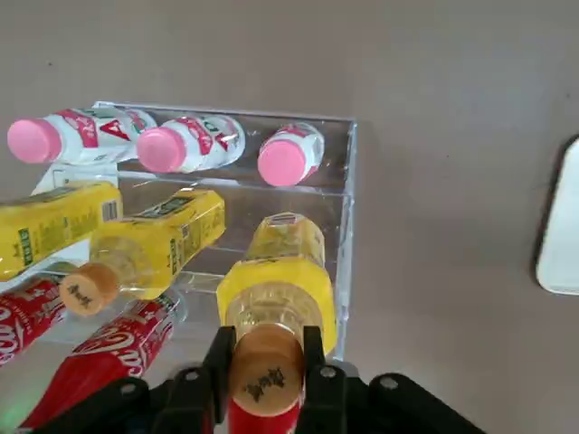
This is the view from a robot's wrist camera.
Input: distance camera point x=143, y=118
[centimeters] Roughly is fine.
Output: Approximately 46 cm
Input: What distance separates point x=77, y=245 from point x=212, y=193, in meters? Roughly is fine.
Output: Approximately 0.15 m
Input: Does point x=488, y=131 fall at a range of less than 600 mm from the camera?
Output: Yep
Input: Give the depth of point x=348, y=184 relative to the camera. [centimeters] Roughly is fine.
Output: Approximately 47 cm
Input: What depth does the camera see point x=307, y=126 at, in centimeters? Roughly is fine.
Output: Approximately 44 cm
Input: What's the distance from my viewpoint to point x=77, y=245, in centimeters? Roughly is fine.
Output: Approximately 37 cm
